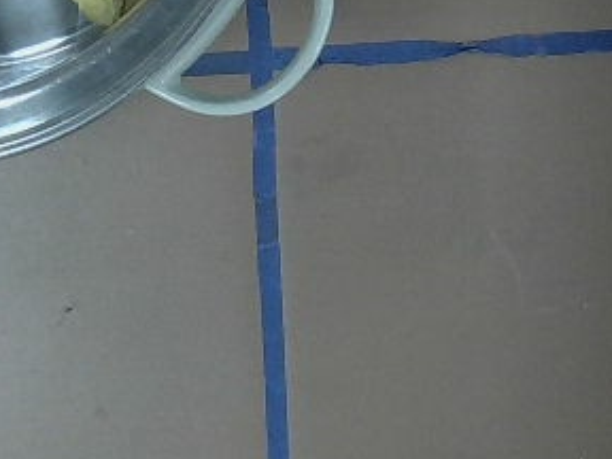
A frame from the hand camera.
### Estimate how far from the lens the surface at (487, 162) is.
Its depth is about 0.451 meters.

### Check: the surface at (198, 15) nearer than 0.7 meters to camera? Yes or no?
yes

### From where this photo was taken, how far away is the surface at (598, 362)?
Looks like 0.480 meters.

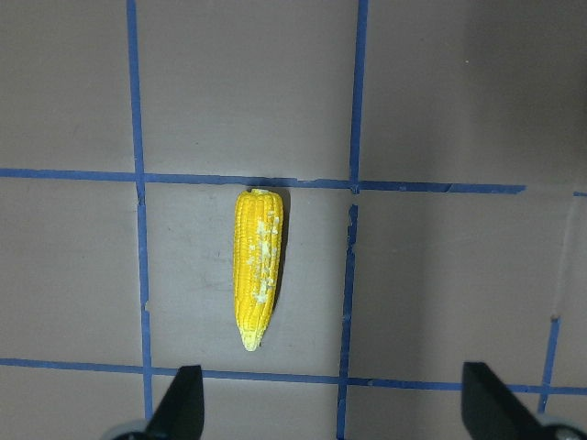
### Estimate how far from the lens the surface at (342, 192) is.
Its depth is about 0.471 meters.

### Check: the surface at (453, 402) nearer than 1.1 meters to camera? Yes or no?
yes

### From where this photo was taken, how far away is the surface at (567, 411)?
Looks like 0.512 meters.

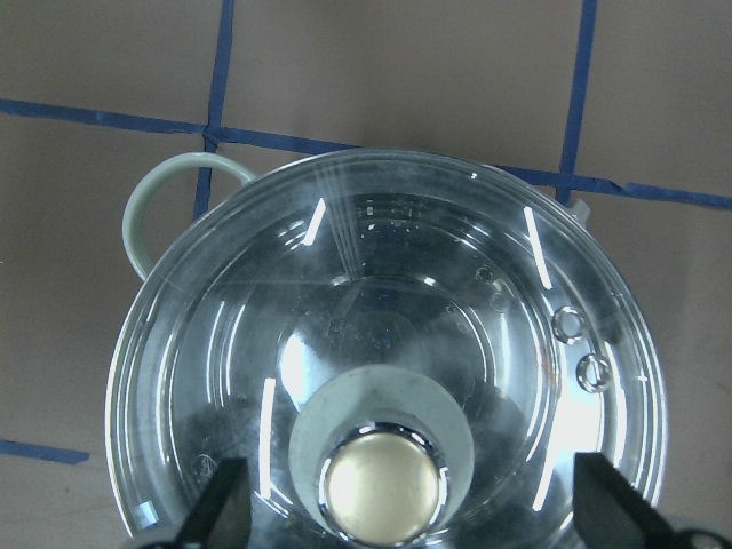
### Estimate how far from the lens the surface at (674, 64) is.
Its depth is about 0.356 meters.

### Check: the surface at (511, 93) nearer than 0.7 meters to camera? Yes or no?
yes

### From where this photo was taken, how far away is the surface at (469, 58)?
Looks like 0.358 meters.

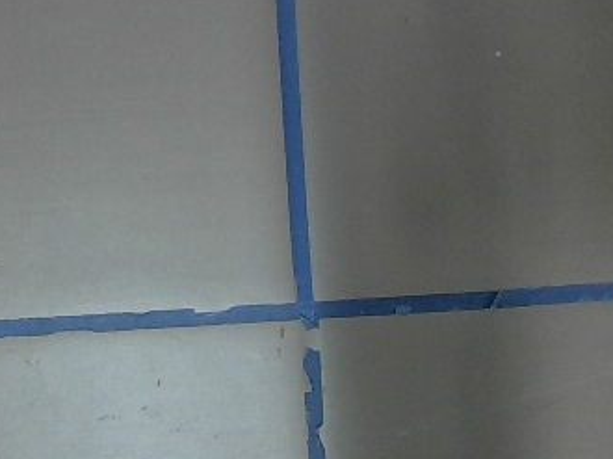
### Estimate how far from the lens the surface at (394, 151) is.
Its depth is about 0.473 meters.

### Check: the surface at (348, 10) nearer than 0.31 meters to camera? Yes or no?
no

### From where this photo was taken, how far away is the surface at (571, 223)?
Looks like 0.477 meters.

